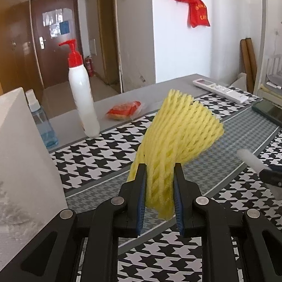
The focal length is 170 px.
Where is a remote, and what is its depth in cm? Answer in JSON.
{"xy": [220, 90], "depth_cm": 47.2}
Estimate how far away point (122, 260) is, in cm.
14.1
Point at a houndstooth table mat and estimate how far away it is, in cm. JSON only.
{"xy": [108, 153], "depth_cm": 29.4}
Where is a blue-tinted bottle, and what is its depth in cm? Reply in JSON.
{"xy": [43, 122], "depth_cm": 28.6}
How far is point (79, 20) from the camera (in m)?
2.759
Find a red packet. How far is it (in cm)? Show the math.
Pixel: (124, 110)
Opposite edges: (106, 115), (139, 107)
Span in pixels = √((139 - 106)² + (115 - 107)²) = 34 px
Real span ≈ 7.8 cm
Depth = focal length · real span / span in pixels = 170 · 7.8 / 34 = 39.0 cm
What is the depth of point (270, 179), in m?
0.168
